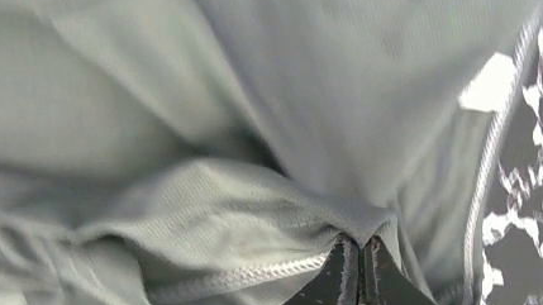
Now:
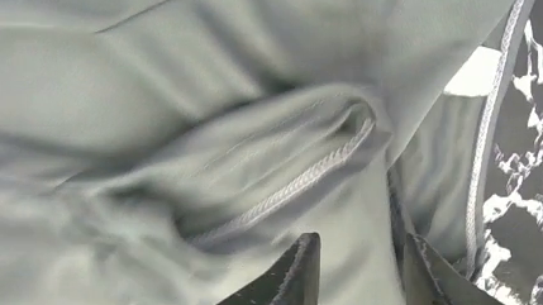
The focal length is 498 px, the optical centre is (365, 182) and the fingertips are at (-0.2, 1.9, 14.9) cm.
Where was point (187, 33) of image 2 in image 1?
[175, 24]
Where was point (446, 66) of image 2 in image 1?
[458, 77]
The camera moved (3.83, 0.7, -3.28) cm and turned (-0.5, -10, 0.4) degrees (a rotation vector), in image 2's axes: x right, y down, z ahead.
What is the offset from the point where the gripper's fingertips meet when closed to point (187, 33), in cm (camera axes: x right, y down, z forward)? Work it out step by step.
Match in image 1: (175, 24)
Lens distortion: small
With the camera's turn undone = (175, 24) rotated by (0.5, 10, -0.4) degrees = (268, 28)
Shift in x = 268 - 187 = 81 px
Pixels from centre = 268 - 365 = -97 px
Depth = (focal length * move right - pixels from centre * move ahead) / shift = (498 * 3.83 - (-97) * (-3.28)) / 81 = (1907.34 - 318.16) / 81 = 1589.18 / 81 = 19.6 cm
Right of the camera = (x - centre x) * depth / focal length = (187 - 365) * 19.6 / 498 = -7.0 cm
Down from the camera = (y - centre y) * depth / focal length = (33 - 182) * 19.6 / 498 = -5.9 cm
Offset = (right, down, depth) - fingertips = (-7.0, -5.9, 19.6) - (-0.2, 1.9, 14.9) = (-6.8, -7.8, 4.7) cm
Between the fingers? no
